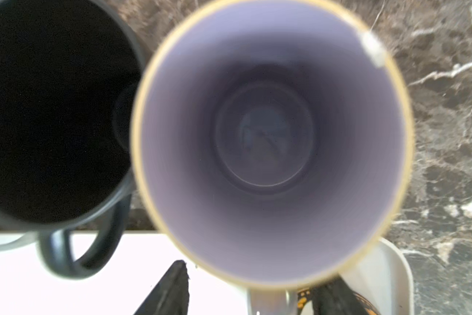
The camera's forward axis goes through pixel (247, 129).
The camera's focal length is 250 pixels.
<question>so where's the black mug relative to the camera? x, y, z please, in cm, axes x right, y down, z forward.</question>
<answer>-10.5, -2.8, 12.2</answer>
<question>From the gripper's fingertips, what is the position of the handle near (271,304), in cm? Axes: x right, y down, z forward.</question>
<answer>0.9, 0.9, -0.4</answer>
